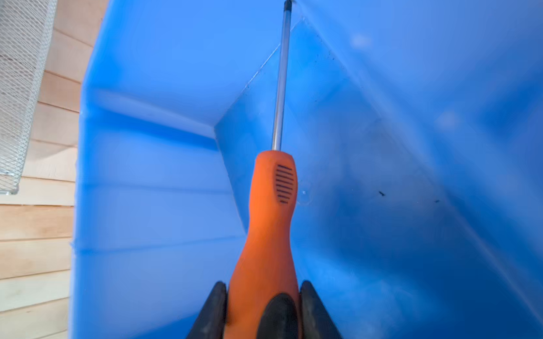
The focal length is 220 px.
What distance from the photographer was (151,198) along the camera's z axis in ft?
0.460

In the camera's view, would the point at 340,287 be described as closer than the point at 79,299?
No

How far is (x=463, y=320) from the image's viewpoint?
95 mm

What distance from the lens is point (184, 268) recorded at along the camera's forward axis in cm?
13.2

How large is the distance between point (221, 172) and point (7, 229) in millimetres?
496

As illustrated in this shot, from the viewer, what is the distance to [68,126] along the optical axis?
1.371 ft

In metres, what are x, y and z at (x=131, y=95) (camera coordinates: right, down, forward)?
(-0.108, -0.053, 0.164)

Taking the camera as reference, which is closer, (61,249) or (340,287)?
(340,287)

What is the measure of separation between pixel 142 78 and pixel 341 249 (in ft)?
0.572

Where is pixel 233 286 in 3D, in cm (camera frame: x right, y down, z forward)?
(-1.4, 3.9, 7.8)

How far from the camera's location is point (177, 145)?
0.592 ft

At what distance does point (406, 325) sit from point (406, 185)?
0.061 m

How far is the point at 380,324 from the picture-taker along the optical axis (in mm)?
113

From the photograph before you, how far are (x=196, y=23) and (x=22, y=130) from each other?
327mm

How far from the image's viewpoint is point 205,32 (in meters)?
0.149

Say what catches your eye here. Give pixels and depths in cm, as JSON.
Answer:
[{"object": "screwdriver", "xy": [268, 214], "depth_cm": 8.9}]

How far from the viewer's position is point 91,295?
9.5 centimetres

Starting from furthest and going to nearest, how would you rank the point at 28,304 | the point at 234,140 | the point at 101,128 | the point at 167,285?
the point at 28,304 → the point at 234,140 → the point at 101,128 → the point at 167,285
